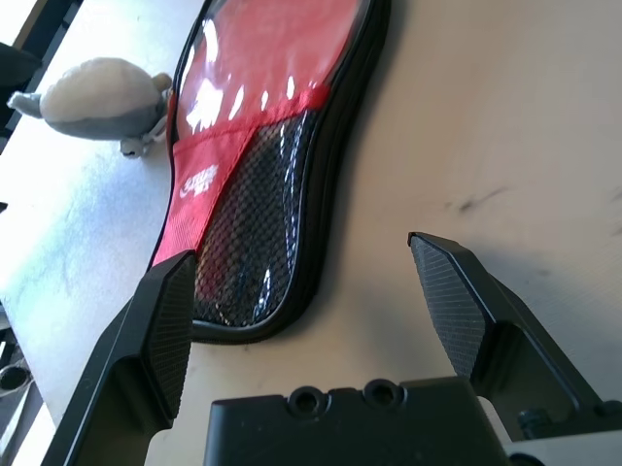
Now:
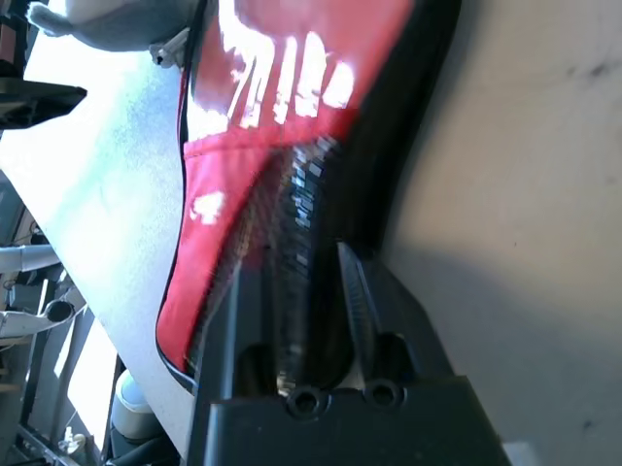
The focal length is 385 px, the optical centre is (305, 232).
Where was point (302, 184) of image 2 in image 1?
moved
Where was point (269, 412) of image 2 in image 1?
on the gripper
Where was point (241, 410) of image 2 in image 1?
on the gripper
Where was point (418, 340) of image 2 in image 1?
on the gripper
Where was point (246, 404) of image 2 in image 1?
on the gripper
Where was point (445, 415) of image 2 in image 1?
on the gripper
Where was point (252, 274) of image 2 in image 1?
on the gripper
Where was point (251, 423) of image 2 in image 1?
on the gripper
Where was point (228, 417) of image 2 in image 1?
on the gripper
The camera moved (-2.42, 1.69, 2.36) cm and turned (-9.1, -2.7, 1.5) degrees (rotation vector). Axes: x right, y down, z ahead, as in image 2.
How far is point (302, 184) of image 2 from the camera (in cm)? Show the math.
Same point in image 1: it moved, so can't triangulate
Estimated depth ≈ 13.3 cm
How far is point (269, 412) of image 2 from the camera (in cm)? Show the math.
Same point in image 1: it moves with the camera, so can't triangulate
Estimated depth ≈ 6.3 cm
